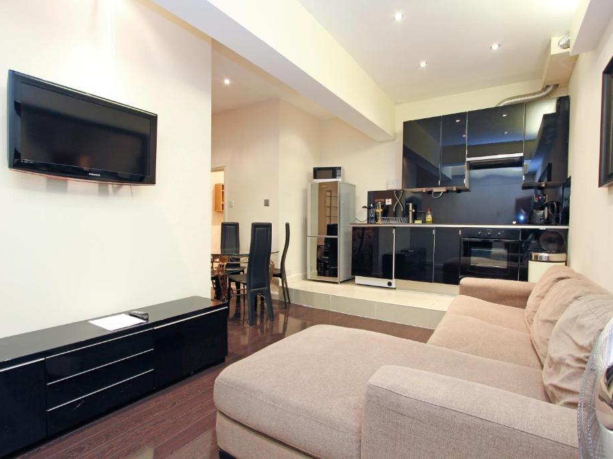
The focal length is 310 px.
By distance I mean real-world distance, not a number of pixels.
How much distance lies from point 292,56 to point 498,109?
2.92 metres

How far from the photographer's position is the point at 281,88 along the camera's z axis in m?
4.60

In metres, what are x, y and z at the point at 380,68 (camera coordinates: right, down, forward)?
(0.97, -2.10, 4.01)

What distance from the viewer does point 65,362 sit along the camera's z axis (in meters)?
1.71

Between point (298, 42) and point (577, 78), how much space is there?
2857 mm

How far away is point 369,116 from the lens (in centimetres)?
426

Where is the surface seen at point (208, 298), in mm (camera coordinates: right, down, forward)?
(-930, 652, 2977)

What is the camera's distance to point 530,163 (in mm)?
3769

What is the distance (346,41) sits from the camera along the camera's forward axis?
343cm

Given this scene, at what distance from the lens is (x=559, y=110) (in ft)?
11.6

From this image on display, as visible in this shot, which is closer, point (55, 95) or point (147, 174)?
point (55, 95)

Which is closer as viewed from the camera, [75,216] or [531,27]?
[75,216]

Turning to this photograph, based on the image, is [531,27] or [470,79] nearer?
[531,27]

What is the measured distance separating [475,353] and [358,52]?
3442 millimetres

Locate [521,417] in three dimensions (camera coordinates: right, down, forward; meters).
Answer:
(0.53, 0.46, 0.74)

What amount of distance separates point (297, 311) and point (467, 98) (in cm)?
406

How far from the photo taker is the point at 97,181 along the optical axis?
2.21 meters

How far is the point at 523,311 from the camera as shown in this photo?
233cm

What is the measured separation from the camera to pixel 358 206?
18.4 ft

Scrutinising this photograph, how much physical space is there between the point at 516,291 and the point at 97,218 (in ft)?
10.7

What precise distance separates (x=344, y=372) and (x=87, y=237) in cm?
199

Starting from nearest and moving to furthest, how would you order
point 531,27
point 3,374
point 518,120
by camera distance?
1. point 3,374
2. point 531,27
3. point 518,120

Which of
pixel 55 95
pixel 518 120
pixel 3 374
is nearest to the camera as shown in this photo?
pixel 3 374
